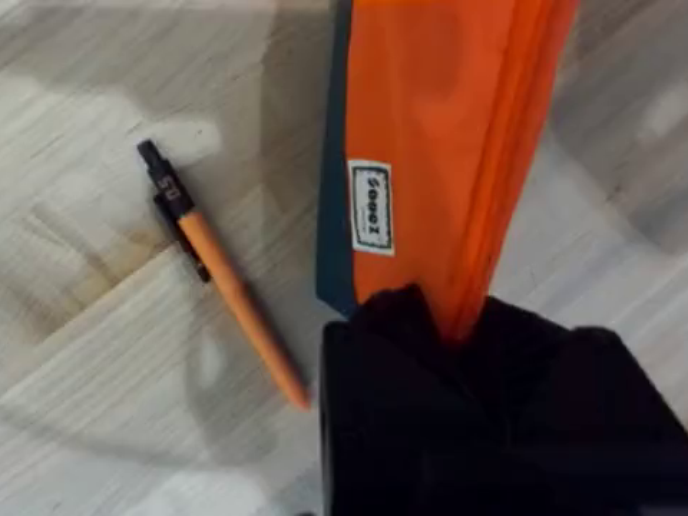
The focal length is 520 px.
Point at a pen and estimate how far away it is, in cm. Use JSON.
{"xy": [175, 202], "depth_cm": 21.6}
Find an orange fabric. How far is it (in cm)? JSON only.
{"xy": [452, 58], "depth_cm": 16.4}
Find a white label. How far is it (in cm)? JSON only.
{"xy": [376, 237], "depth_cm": 21.3}
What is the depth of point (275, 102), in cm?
22.6
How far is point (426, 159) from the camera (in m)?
0.171
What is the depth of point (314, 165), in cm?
23.7
